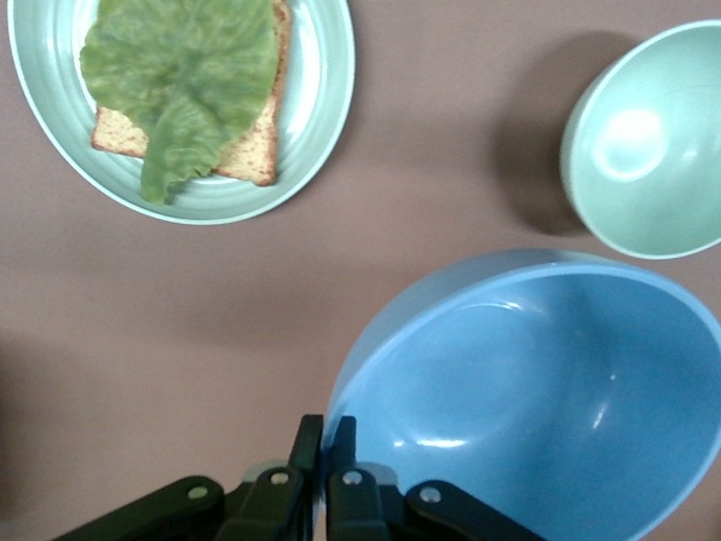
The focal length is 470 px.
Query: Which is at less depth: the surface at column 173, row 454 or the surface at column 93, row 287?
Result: surface at column 93, row 287
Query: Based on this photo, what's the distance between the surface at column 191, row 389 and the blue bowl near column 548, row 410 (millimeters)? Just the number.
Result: 290
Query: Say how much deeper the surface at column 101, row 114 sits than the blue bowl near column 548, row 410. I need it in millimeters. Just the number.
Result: 92
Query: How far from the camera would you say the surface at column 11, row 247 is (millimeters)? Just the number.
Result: 338
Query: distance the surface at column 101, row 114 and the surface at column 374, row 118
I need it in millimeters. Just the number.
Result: 171
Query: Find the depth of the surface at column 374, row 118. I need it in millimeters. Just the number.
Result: 317
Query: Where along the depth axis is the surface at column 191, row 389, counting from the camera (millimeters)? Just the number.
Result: 382
